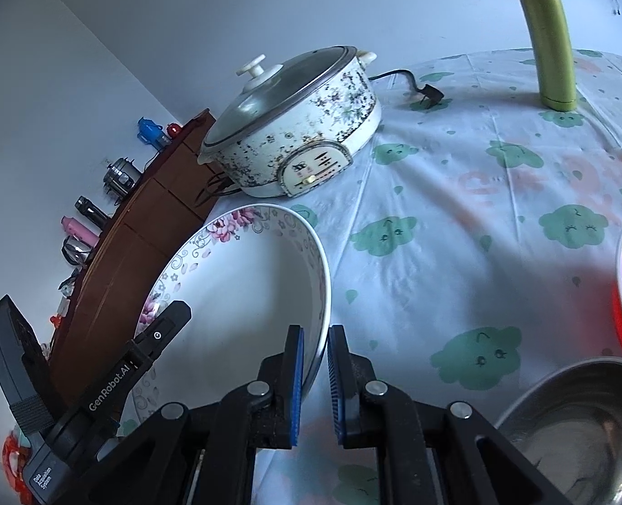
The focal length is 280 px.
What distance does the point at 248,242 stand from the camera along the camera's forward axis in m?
0.20

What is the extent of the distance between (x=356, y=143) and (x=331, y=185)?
6.6 centimetres

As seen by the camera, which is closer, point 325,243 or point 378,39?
point 325,243

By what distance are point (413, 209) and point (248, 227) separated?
6.34 inches

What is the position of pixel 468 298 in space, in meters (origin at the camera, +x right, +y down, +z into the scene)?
(0.118, 0.034, 0.184)

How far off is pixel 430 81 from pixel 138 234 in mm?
1869

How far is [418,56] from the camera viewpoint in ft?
4.09

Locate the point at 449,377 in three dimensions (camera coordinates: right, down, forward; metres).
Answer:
(0.095, 0.085, 0.159)

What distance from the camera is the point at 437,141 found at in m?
0.30

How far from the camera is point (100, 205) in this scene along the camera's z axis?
1716mm

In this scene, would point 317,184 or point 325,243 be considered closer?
point 325,243

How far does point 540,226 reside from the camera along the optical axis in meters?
0.18

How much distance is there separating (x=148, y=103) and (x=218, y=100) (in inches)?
29.82

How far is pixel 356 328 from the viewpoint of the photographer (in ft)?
0.72

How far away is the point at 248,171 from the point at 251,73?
0.17 metres

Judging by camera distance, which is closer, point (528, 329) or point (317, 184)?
point (528, 329)

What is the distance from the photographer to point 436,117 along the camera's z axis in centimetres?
32.6

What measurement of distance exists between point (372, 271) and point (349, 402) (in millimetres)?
180

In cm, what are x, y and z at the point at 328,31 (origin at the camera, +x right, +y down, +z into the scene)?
(10.0, -133.3, 128.0)

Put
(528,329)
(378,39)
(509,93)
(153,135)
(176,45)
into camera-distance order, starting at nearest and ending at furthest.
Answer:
(528,329) → (509,93) → (378,39) → (176,45) → (153,135)

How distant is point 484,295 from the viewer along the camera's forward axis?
177 millimetres

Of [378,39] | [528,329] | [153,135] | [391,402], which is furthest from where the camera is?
[153,135]

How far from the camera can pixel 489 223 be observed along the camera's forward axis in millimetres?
206
